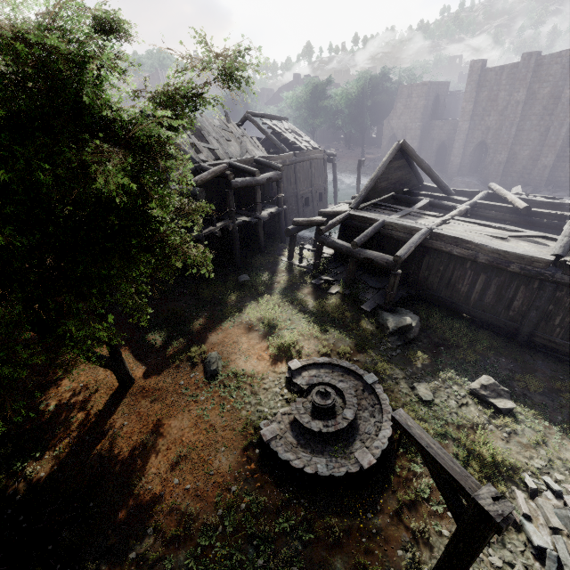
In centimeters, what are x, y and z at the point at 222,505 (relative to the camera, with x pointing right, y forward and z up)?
(-159, 724, -560)

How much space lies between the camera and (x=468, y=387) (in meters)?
9.88

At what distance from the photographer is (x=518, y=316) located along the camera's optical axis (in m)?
11.6

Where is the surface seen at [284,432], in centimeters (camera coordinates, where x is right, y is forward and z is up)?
(-1, 852, -440)

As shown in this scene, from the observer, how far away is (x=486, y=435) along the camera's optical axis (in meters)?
8.27

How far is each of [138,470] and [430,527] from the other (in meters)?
7.66

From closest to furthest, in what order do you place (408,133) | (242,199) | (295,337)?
(295,337) → (242,199) → (408,133)

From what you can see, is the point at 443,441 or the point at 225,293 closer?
the point at 443,441

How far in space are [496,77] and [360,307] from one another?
116 ft

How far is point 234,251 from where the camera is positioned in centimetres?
1731

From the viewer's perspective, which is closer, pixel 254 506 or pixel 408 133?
pixel 254 506

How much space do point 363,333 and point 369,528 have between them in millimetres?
7040

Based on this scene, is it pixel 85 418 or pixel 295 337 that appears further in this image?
pixel 295 337

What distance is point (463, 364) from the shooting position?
10852 millimetres

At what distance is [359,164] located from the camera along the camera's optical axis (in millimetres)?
26641

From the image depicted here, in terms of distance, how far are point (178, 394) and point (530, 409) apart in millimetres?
11788

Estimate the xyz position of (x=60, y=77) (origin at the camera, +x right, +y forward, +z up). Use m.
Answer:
(-3.04, 3.85, 2.81)

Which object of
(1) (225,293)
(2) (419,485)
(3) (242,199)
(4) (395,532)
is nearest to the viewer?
(4) (395,532)

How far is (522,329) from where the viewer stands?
1151cm

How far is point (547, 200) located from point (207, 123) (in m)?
22.0

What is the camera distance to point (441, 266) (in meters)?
13.1

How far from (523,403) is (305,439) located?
24.5 ft

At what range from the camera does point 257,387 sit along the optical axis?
10.2m
